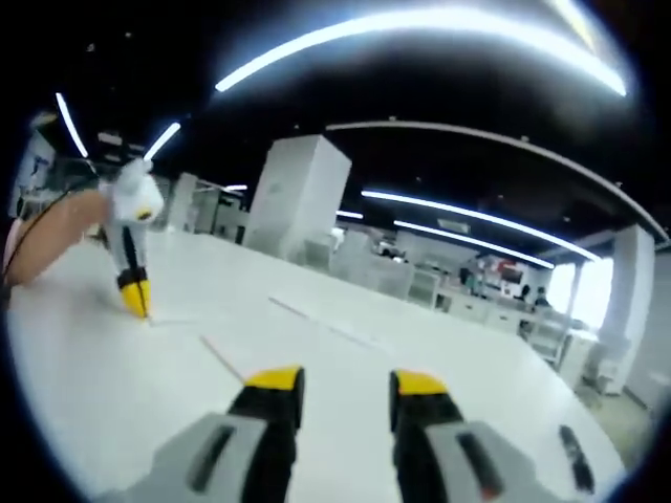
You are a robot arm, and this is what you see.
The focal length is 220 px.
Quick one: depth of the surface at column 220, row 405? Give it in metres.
0.14
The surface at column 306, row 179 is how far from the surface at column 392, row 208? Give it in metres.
2.43
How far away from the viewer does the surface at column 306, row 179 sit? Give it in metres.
2.72
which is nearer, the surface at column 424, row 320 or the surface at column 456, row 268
surface at column 424, row 320
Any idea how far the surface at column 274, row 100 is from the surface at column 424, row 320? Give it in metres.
3.22
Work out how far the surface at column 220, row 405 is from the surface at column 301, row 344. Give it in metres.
0.17
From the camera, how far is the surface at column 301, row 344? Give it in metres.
0.31
